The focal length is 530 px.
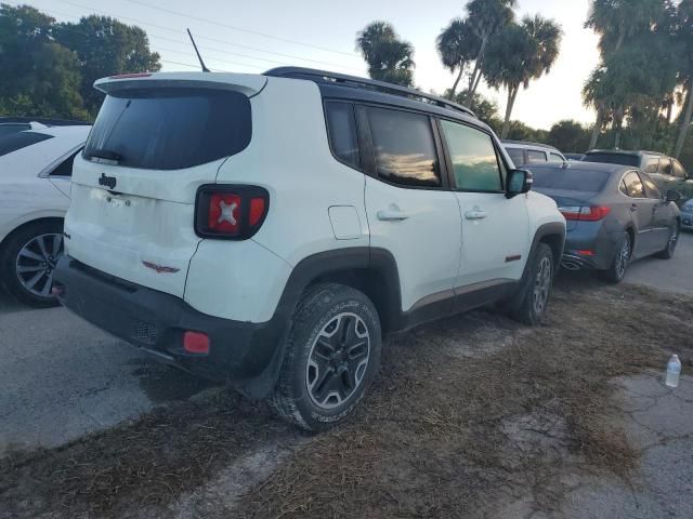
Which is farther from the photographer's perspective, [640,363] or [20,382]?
[640,363]

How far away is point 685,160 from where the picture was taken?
113 ft

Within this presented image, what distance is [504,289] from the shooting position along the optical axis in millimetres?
4359

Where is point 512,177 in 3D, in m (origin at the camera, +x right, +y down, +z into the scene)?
(1.31, -0.64, 4.18)

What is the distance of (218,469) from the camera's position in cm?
253

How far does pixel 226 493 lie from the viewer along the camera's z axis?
2.36 m

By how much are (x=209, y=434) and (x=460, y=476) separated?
1314mm

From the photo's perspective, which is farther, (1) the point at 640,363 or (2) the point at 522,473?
(1) the point at 640,363

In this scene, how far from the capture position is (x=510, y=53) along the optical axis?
3672cm

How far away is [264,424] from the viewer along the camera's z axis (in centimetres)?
296

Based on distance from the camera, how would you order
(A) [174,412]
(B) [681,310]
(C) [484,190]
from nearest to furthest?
(A) [174,412] < (C) [484,190] < (B) [681,310]

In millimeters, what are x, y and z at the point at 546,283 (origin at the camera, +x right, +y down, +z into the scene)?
(1931, 236, 5129)

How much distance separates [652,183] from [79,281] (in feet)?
26.3

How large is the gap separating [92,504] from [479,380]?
2519 mm

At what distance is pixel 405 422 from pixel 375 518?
34.1 inches

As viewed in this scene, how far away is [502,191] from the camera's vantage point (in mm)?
4223

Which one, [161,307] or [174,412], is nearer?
[161,307]

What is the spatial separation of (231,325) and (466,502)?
4.36 ft

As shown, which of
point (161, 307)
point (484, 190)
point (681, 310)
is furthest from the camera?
point (681, 310)

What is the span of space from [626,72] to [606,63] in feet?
4.79

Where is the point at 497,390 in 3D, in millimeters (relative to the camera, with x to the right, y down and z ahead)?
(1022, 890, 3590)

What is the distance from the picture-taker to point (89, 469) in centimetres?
246

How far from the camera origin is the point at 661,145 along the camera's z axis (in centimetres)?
3453
